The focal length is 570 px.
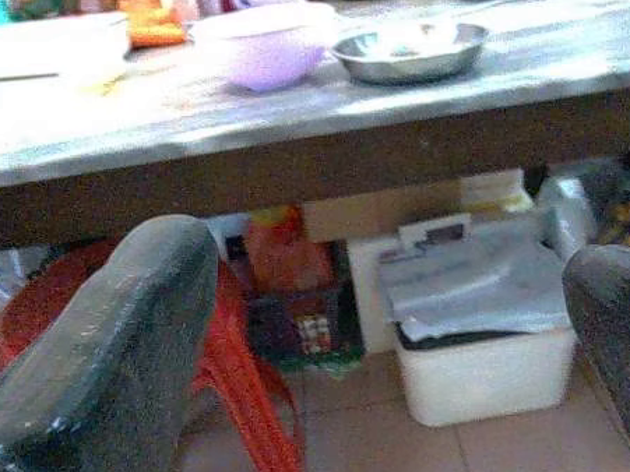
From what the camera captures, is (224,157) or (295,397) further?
(295,397)

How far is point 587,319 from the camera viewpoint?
3.73 inches

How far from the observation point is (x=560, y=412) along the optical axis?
100.7 centimetres

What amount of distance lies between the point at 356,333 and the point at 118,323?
3.849 feet

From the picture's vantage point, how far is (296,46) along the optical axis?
51.7 cm

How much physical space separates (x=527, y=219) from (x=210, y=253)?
102.9cm

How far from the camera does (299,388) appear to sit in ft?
3.89

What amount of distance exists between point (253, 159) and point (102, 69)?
0.932 ft

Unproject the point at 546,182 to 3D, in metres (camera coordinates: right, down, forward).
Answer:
(0.477, -0.111, 1.123)

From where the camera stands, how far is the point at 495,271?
950 mm

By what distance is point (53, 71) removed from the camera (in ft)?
2.57

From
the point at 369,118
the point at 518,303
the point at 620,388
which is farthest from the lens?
the point at 518,303

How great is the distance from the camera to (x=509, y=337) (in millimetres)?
908

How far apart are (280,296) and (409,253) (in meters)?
0.28

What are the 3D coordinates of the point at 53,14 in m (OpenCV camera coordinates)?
(-0.411, -0.351, 0.920)

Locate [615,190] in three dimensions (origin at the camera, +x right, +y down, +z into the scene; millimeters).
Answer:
(580, -88, 1041)

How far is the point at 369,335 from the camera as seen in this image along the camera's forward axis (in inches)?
46.81

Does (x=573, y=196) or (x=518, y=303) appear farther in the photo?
(x=573, y=196)

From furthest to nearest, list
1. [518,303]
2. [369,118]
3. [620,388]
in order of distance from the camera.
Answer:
[518,303] > [369,118] > [620,388]

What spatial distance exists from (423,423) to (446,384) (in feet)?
0.39

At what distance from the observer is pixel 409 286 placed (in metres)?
0.97

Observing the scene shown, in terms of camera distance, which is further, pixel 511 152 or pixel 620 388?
pixel 511 152

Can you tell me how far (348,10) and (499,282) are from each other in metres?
0.51
